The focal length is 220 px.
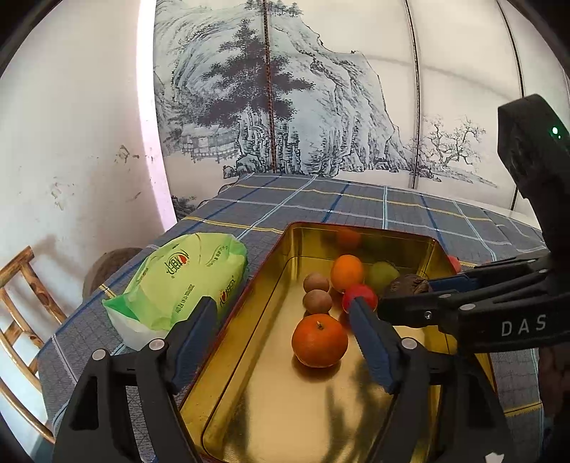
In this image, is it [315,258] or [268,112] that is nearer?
[315,258]

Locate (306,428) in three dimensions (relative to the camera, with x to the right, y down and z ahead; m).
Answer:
(0.015, 0.122, 0.104)

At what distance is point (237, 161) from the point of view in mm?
745

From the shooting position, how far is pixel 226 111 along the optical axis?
0.649 metres

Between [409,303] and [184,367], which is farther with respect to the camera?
[409,303]

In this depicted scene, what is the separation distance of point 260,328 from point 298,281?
0.075 metres

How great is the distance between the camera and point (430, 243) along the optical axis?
20.7 centimetres

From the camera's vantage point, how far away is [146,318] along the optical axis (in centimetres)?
12.2

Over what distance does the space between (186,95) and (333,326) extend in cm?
87.5

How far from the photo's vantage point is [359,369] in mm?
141

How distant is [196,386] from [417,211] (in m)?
0.470

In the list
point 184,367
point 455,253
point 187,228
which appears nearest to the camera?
point 184,367

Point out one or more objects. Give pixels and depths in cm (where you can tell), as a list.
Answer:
- gold metal tin (314, 402): 12.2 cm
- dark brown water chestnut (408, 285)
- green plastic packet (185, 281): 16.2 cm

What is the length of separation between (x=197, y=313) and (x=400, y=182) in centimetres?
76.5

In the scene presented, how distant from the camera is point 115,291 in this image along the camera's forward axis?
218mm

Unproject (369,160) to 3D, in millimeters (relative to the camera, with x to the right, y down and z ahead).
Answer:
(285, -271, 657)

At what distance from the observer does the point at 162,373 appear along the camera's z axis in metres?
0.058

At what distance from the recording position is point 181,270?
171 mm
